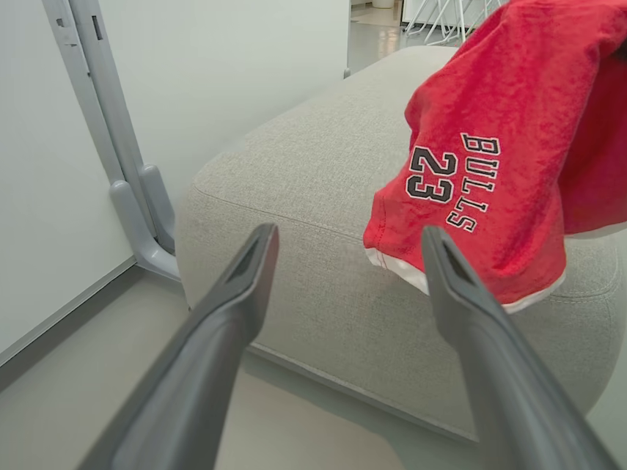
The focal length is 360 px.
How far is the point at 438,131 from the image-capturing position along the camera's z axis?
0.741ft

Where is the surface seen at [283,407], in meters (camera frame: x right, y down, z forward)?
(-0.048, 0.284, 0.582)

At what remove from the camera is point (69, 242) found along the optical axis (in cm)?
65.5

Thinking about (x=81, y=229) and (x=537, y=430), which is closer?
(x=537, y=430)

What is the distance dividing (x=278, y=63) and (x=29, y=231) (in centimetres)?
73.6

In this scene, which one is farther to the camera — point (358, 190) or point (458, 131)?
point (358, 190)

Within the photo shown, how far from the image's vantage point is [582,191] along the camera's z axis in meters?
0.22

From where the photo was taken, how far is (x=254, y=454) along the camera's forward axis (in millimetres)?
526

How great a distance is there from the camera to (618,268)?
335 mm

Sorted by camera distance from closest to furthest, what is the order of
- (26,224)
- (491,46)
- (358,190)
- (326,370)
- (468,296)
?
(468,296) < (491,46) < (358,190) < (326,370) < (26,224)

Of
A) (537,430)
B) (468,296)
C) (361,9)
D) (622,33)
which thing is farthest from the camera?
(361,9)

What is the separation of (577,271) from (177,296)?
0.73 metres

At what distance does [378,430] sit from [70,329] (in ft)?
2.05

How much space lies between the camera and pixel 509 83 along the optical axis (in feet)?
0.66

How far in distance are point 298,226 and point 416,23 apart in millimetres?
3892

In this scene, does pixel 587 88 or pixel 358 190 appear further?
pixel 358 190

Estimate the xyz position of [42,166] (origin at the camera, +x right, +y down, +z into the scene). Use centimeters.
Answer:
(-43.1, -10.9, 58.5)

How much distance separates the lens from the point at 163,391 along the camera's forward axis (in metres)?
0.06

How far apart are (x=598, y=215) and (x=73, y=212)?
0.75m

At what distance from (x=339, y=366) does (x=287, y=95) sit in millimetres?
884

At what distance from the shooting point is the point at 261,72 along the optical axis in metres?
0.97

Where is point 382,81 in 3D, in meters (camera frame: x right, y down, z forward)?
(0.147, -0.325, 0.747)

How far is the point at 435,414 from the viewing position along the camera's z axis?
42.5 cm
